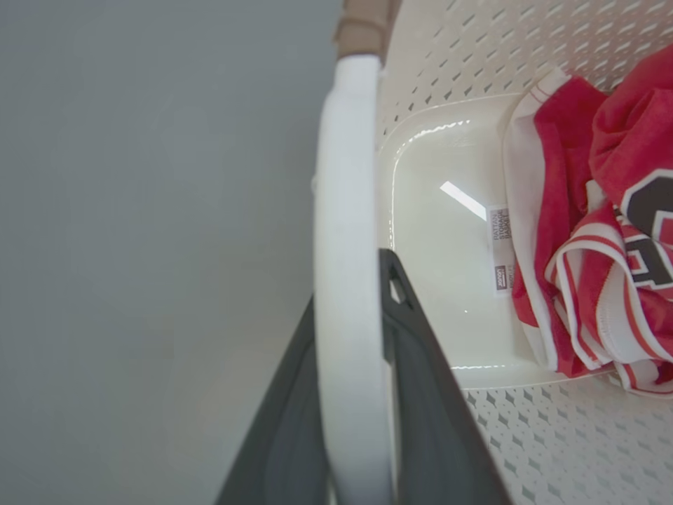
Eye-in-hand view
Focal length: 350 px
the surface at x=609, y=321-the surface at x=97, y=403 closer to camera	the surface at x=609, y=321
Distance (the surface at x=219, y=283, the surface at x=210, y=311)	21 mm
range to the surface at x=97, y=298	256 mm
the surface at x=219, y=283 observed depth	251 mm
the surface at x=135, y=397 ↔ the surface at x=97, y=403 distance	31 mm
